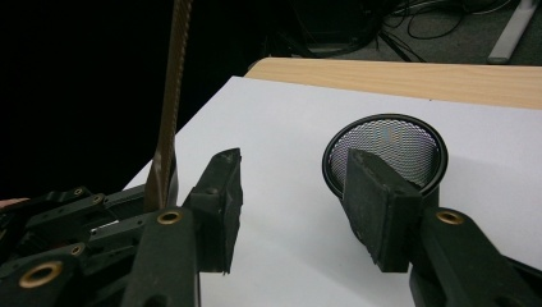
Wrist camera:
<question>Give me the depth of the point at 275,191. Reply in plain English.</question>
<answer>From where the picture was taken, the point at 275,191 is about 35.8 cm away.</answer>
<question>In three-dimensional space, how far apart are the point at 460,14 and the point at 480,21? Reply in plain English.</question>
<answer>The actual distance between the point at 460,14 and the point at 480,21 is close to 12.3 cm.</answer>
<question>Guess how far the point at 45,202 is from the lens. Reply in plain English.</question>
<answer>Measured from the camera, the point at 45,202 is 18.5 cm away.</answer>
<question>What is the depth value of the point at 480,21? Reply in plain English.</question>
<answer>Along the camera's viewing axis, the point at 480,21 is 133.4 cm out.</answer>
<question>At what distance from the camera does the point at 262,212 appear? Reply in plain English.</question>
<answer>In camera coordinates, the point at 262,212 has a depth of 34.5 cm.</answer>
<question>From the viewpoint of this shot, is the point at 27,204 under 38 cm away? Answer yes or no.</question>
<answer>Yes</answer>
